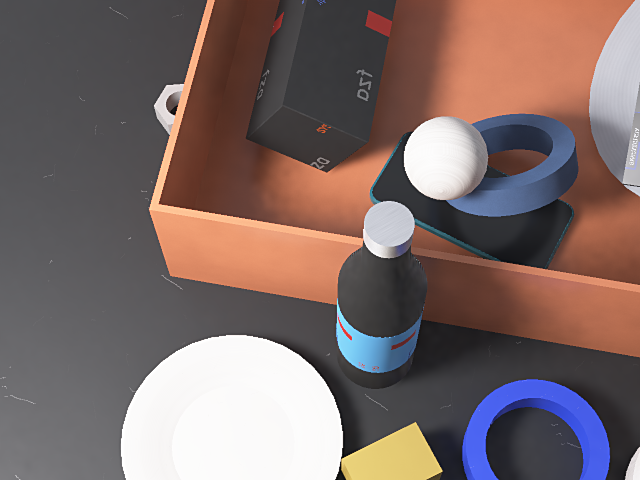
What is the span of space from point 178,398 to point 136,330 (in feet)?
0.227

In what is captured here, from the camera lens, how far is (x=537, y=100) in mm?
982

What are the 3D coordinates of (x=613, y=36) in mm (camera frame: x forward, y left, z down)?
(992, -254, -176)

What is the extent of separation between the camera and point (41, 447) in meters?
0.861

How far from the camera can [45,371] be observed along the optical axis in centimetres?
88.6

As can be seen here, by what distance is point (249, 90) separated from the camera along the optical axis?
98.8 cm

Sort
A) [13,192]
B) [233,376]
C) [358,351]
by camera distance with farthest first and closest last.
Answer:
1. [13,192]
2. [233,376]
3. [358,351]

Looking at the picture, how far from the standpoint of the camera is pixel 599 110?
969 mm

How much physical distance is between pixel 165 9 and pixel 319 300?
1.029 feet

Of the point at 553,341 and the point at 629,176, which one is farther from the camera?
the point at 553,341

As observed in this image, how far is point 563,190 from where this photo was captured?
34.29 inches

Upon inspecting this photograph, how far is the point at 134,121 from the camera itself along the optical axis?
0.979 meters

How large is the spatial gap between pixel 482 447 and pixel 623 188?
0.259 metres

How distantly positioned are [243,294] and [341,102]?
0.170 meters

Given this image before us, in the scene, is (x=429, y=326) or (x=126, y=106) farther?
(x=126, y=106)

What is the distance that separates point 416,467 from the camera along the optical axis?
0.820 meters

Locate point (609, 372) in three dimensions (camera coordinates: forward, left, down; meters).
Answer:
(0.883, -0.223, 0.102)
